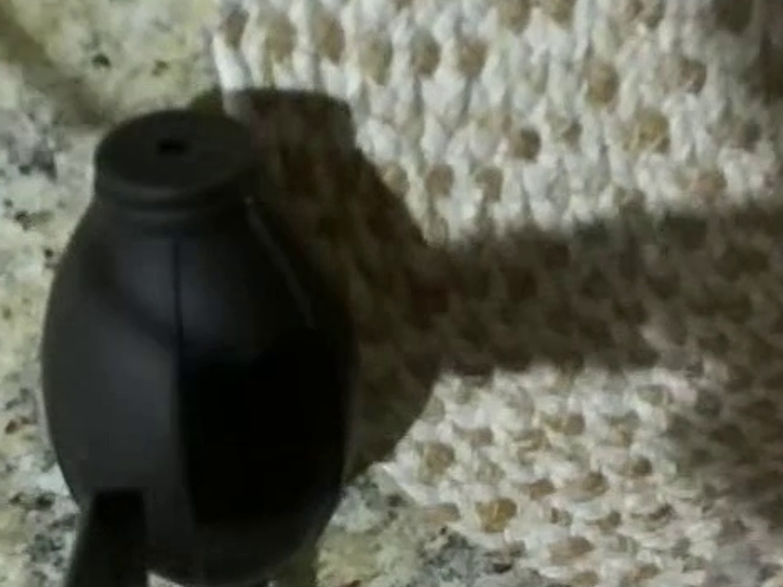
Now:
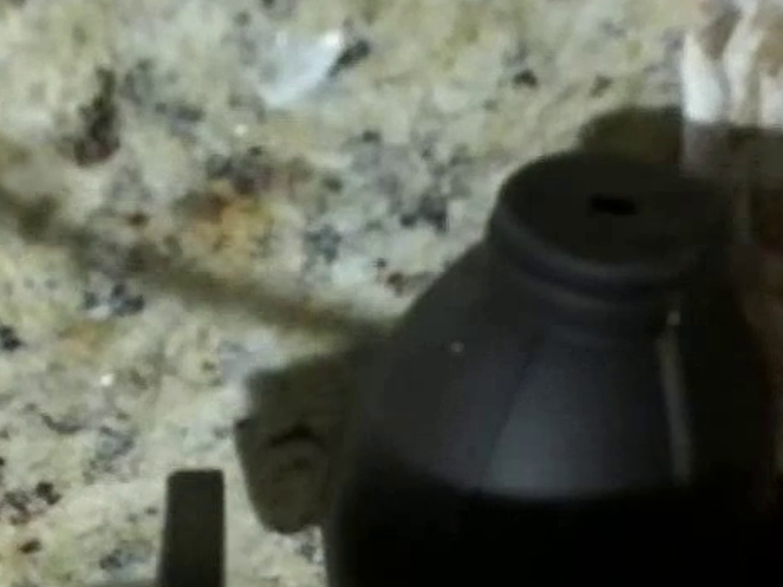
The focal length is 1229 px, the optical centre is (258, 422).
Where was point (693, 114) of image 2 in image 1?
[227, 88]
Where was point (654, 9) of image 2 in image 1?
[191, 11]
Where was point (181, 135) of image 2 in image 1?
out of view
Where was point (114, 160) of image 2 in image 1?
out of view
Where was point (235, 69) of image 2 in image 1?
out of view
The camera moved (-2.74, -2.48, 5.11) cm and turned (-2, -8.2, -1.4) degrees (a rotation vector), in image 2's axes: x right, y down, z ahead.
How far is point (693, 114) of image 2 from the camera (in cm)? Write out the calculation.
Match in image 1: (227, 88)
Lens distortion: small
Corrected for the turn = (227, 88) rotated by (2, 8.2, 1.4) degrees = (413, 40)
Shift in x = 413 - 693 = -280 px
Pixels from centre = 413 - 258 = 155 px
Depth = (focal length * move right - pixels from centre * move ahead) / shift = (1229 * (-2.74) - 155 * 5.11) / (-280) = (-3367.46 - 792.05) / (-280) = -4159.51 / (-280) = 14.9 cm
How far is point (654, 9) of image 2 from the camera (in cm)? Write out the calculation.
Match in image 1: (191, 11)
Lens distortion: small
Corrected for the turn = (191, 11) rotated by (2, 8.2, 1.4) degrees = (378, -38)
Shift in x = 378 - 654 = -276 px
Pixels from centre = 378 - 258 = 120 px
Depth = (focal length * move right - pixels from centre * move ahead) / shift = (1229 * (-2.74) - 120 * 5.11) / (-276) = (-3367.46 - 613.2) / (-276) = -3980.66 / (-276) = 14.4 cm
